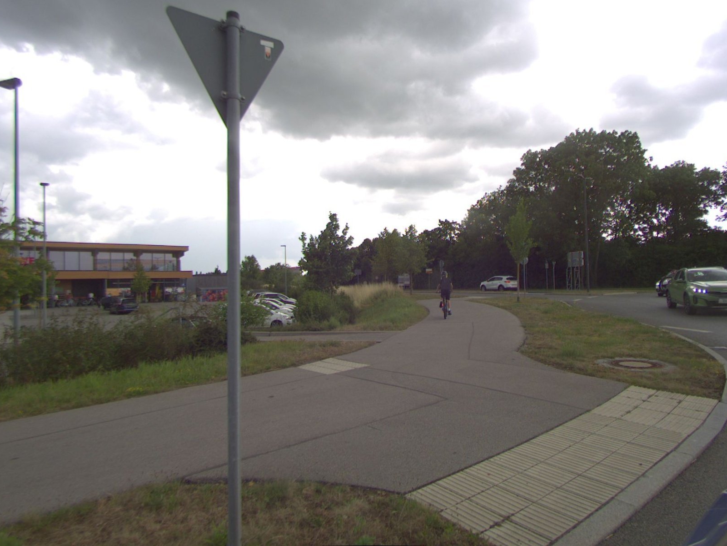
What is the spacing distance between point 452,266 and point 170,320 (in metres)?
58.1

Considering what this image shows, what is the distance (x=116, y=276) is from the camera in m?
60.5

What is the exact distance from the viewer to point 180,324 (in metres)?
9.87

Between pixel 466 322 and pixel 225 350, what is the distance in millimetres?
6849

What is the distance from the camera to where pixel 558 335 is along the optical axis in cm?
997

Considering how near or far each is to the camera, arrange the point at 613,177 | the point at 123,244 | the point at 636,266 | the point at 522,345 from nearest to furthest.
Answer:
the point at 522,345, the point at 613,177, the point at 636,266, the point at 123,244

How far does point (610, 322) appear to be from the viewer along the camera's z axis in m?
12.0

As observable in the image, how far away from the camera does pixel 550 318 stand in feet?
45.1

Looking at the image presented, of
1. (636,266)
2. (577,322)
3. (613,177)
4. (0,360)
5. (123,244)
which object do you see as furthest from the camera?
(123,244)

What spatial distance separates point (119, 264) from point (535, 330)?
67843 mm

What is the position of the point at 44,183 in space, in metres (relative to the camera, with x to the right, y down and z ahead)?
(-18.30, -4.94, 26.34)

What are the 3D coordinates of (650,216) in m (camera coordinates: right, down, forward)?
(33.31, -6.30, 51.31)

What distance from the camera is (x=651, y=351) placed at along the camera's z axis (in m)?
7.60

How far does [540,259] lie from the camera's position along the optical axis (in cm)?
5283

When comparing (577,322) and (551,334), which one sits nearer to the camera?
(551,334)

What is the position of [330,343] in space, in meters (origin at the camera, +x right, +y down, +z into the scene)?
(-0.71, 1.46, 9.71)

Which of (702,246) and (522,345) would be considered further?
(702,246)

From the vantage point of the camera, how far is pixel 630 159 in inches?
1747

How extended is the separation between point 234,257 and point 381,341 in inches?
323

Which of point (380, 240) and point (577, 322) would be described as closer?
point (577, 322)

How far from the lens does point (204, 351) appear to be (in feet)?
34.2

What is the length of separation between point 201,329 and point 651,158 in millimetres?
50069

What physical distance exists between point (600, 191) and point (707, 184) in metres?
9.75
